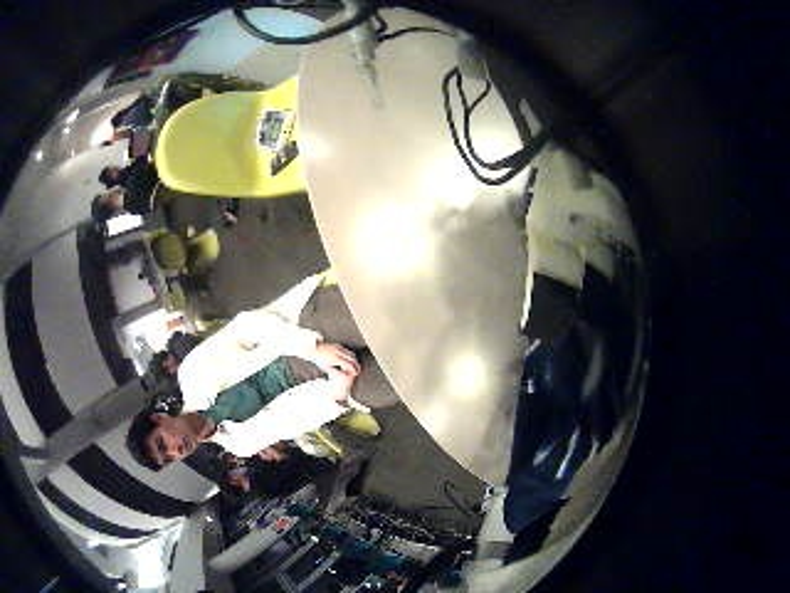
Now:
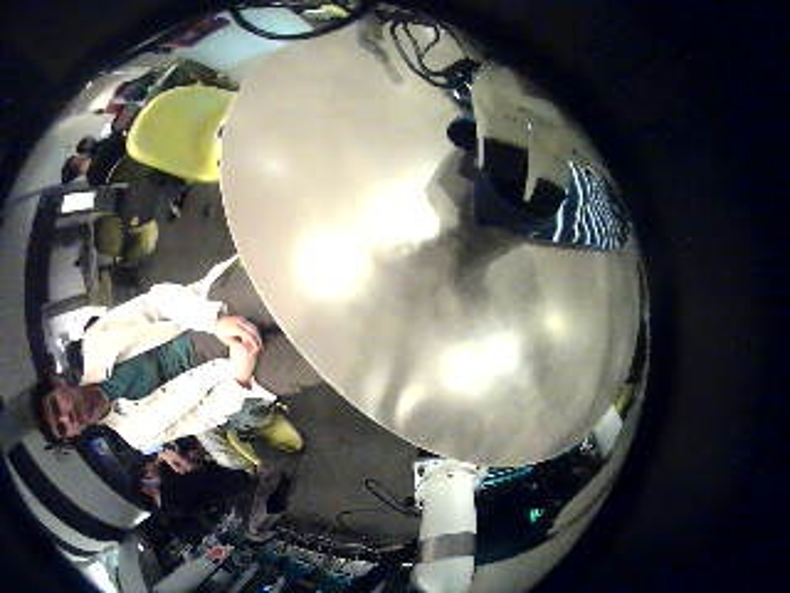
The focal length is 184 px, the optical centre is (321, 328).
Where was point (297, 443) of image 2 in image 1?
[375, 430]
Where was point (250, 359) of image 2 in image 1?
[348, 380]
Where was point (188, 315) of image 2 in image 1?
[284, 343]
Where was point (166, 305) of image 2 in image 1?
[259, 332]
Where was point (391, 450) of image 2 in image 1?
hidden
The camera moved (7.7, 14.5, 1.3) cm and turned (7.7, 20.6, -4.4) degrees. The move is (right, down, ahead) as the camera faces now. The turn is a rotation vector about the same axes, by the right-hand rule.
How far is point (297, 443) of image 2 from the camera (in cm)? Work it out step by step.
In image 1: (375, 430)
Lens distortion: too large to triangulate
Depth by eye ≈ 136.3 cm
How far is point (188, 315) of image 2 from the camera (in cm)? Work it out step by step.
In image 1: (284, 343)
Lens distortion: too large to triangulate
Depth by eye ≈ 47.1 cm
